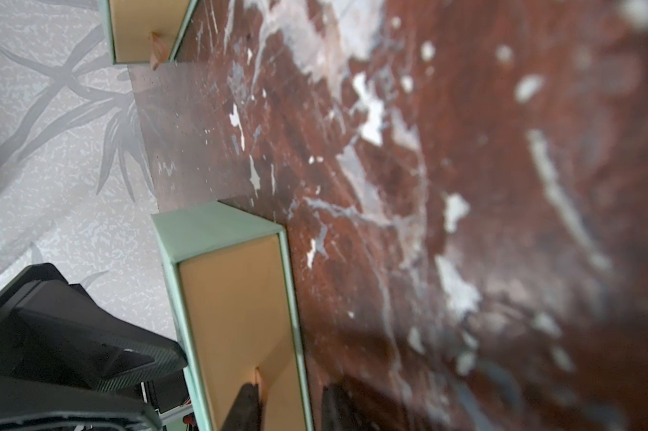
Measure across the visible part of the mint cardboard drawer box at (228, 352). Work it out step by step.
True size ~ 3.6 cm
Edge pixels: (188, 361), (300, 338)
Size in pixels = sqrt((300 - 188)**2 + (361 - 338)**2) = 114 px
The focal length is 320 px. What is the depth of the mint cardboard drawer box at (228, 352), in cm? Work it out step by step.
Depth = focal length * true size / size in pixels = 320 * 3.6 / 114 = 10.1 cm
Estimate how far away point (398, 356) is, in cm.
6.6
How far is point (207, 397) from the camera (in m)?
0.098
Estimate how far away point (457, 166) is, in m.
0.045
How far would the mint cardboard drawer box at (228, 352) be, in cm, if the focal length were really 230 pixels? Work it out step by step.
Depth = focal length * true size / size in pixels = 230 * 3.6 / 114 = 7.3 cm
